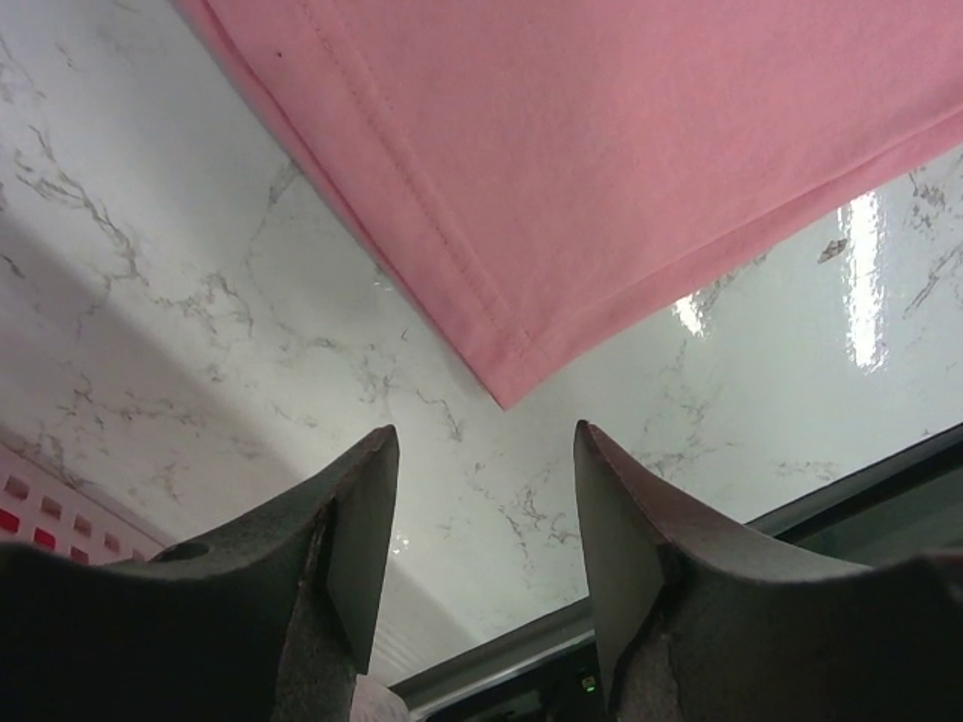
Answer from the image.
Question: Can you confirm the pink cloth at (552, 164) lies to the right of the end effector? True or false?
Answer: True

